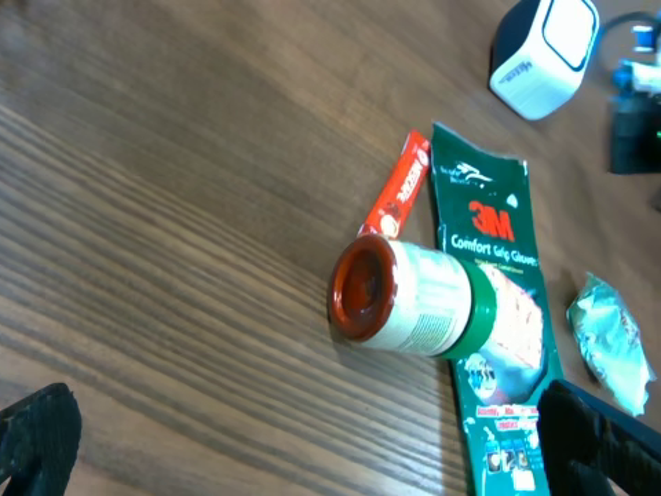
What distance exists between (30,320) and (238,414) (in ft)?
0.362

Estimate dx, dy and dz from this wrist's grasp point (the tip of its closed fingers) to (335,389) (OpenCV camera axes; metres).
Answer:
(0.008, 0.052, 0.177)

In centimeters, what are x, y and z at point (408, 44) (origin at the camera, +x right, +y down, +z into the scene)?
(7.5, -19.7, 43.7)

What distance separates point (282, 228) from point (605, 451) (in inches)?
9.08

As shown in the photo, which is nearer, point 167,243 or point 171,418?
point 171,418

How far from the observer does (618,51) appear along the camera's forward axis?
2.090 ft

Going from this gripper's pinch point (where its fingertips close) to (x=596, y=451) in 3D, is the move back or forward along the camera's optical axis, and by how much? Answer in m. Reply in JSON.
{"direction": "back", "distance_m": 0.019}

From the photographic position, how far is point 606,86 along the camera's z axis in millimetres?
683

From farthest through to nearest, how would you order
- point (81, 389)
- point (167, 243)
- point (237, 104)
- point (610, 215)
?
point (610, 215)
point (237, 104)
point (167, 243)
point (81, 389)

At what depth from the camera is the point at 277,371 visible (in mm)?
254

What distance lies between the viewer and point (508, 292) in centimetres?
33.4

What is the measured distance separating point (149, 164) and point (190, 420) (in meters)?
0.141

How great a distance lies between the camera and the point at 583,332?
0.421 metres

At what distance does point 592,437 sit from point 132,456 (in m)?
0.195

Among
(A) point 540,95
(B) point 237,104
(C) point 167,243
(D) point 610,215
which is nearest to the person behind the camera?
(C) point 167,243

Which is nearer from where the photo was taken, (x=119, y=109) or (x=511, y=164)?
(x=119, y=109)

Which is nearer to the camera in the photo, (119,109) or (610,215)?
(119,109)

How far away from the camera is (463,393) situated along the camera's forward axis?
31.7 cm

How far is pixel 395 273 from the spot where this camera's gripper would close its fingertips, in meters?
0.150

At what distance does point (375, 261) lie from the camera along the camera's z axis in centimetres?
25.4

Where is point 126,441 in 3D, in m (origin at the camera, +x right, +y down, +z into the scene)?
(-0.095, 0.089, 0.201)

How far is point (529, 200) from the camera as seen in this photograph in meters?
0.435

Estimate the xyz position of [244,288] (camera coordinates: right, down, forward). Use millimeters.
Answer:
(-50, 24, 259)

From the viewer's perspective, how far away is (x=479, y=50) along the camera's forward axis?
0.518 m

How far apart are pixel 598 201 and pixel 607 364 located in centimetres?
24.0

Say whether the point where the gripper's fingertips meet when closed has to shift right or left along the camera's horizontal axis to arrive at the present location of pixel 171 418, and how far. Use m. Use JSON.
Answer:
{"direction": "left", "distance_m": 0.073}

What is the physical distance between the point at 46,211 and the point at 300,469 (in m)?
0.189
